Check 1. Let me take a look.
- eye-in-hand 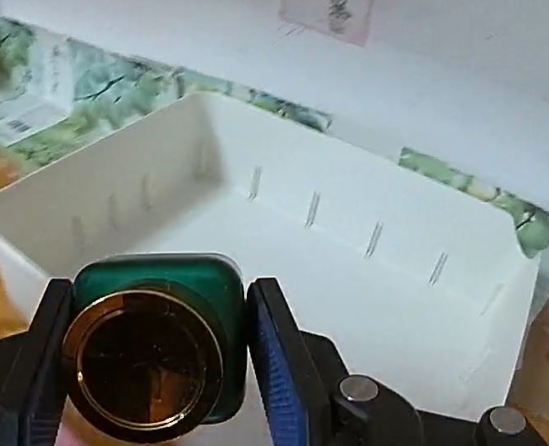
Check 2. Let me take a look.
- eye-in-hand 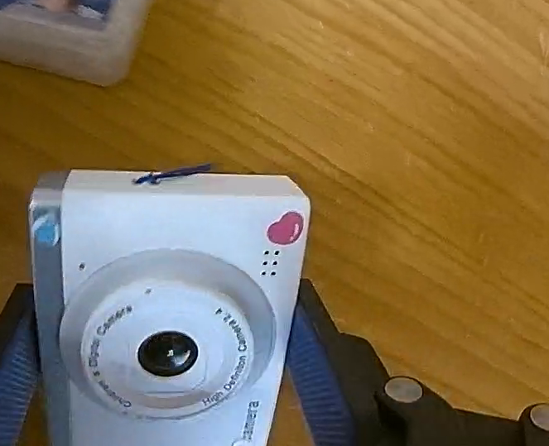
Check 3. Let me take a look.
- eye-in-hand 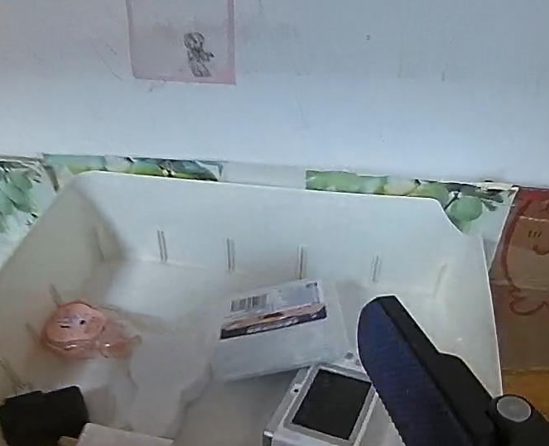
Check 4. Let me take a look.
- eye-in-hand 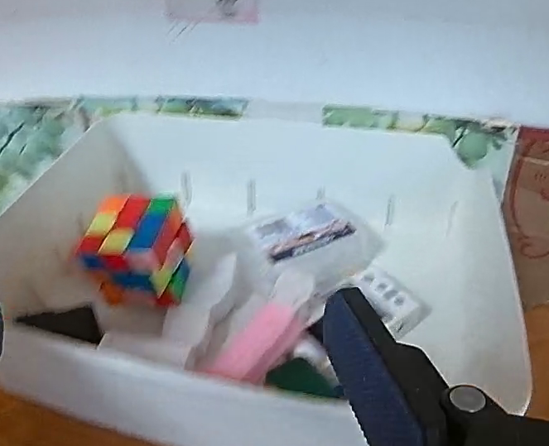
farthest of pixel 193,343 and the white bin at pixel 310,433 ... pixel 193,343
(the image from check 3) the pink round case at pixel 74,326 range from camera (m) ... 0.35
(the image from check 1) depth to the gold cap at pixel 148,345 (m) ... 0.09
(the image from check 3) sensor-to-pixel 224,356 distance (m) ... 0.33
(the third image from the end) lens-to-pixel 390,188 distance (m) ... 0.18
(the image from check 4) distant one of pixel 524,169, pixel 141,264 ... pixel 524,169
